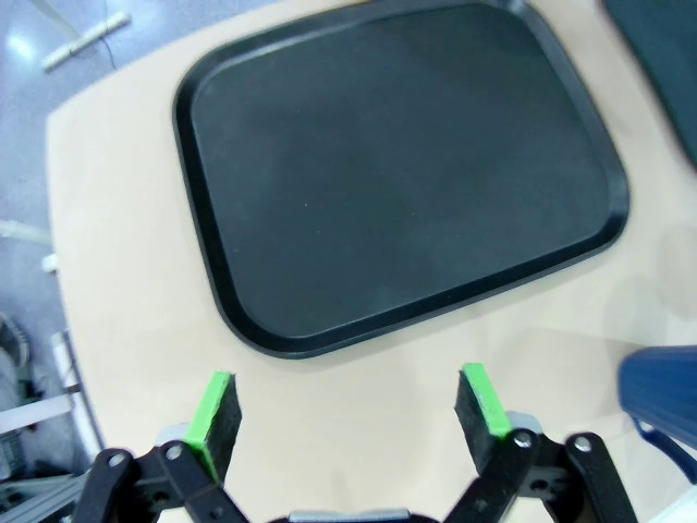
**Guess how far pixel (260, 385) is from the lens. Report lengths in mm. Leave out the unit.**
277

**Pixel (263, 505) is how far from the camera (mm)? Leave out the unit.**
269

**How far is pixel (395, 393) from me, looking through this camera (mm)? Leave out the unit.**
274

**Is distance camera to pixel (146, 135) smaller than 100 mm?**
Nope.

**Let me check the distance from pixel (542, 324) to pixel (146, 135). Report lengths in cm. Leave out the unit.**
36.0

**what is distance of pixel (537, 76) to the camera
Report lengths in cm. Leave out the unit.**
28.9

